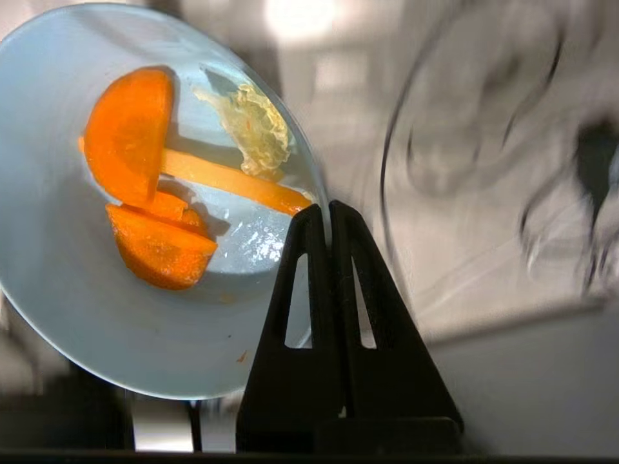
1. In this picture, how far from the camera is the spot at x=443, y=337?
36.0in
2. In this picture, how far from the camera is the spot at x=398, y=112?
22.3in
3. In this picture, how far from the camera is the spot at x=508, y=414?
30.9in
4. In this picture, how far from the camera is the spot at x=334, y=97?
21.8in
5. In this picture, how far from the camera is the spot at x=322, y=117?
22.5in
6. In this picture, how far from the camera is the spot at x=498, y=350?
34.2in
